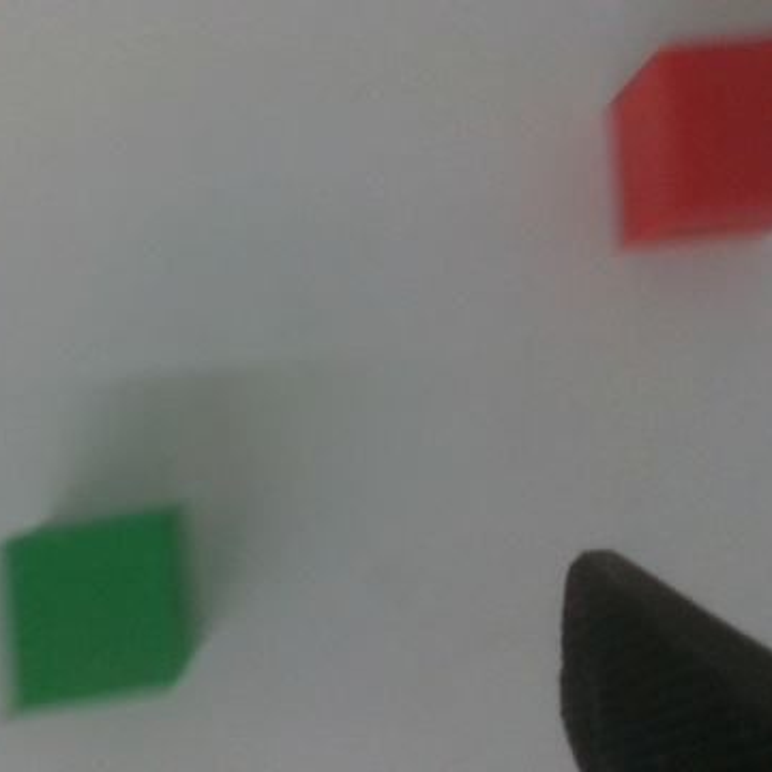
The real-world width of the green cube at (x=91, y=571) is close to 51 millimeters.
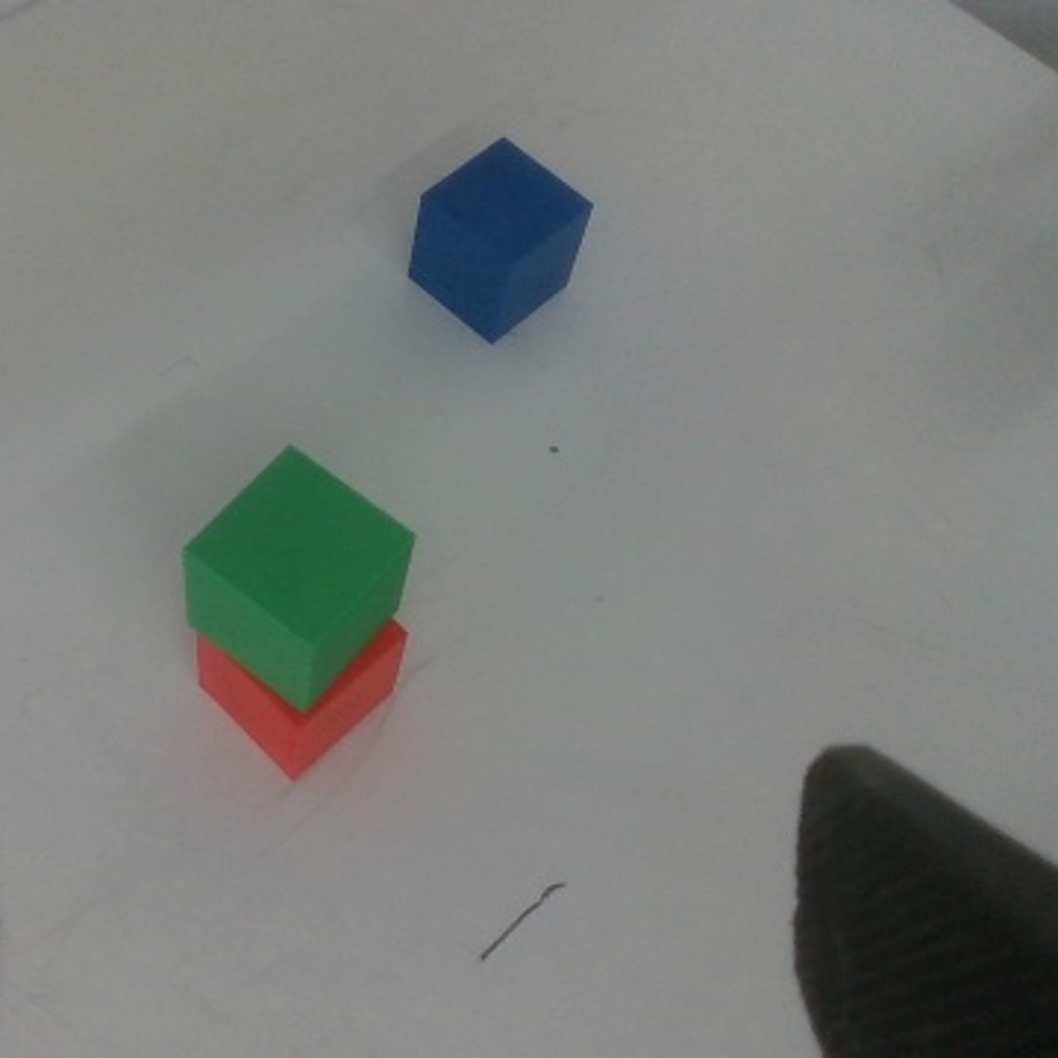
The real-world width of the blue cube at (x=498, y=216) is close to 71 millimeters.
